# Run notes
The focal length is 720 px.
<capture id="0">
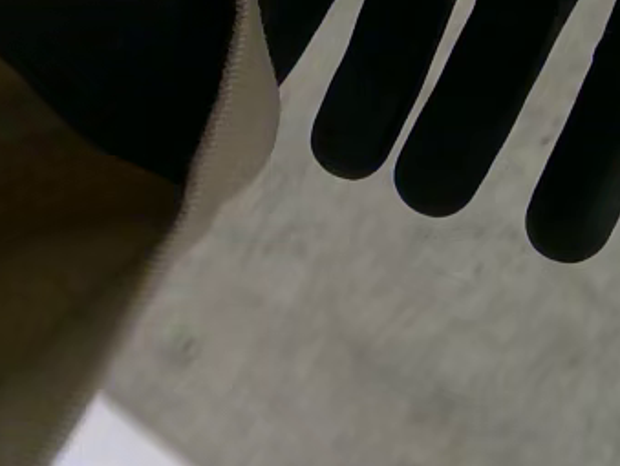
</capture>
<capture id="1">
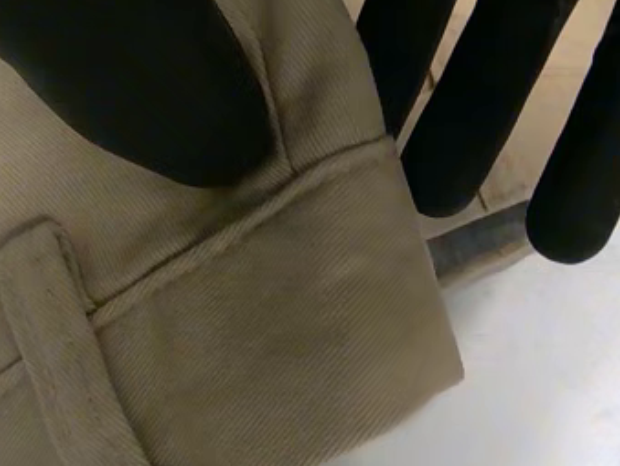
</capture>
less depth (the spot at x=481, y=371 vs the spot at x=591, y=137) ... The spot at x=591, y=137.
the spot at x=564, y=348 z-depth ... 208 mm.
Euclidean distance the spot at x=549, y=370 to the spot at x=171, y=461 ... 132 mm.
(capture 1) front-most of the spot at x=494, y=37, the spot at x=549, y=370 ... The spot at x=494, y=37.
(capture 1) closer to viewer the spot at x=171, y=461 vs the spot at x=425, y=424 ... The spot at x=171, y=461.
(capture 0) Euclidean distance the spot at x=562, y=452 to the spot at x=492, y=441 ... 51 mm.
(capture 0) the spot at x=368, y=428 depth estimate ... 551 mm.
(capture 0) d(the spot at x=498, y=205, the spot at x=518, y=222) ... 19 mm.
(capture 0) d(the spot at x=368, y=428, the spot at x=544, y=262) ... 183 mm.
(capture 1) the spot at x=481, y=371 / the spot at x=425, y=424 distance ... 24 mm.
